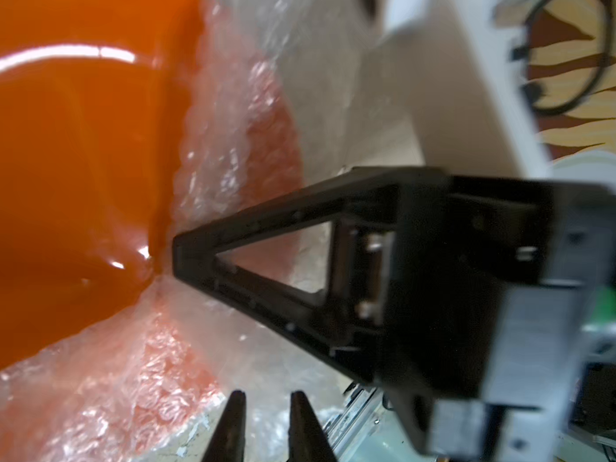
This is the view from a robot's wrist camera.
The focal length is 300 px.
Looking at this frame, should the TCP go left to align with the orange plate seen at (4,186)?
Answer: yes
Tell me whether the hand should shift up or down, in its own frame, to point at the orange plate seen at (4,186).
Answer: Move the gripper up.
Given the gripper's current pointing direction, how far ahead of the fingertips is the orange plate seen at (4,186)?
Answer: 1.6 cm in the pointing direction.
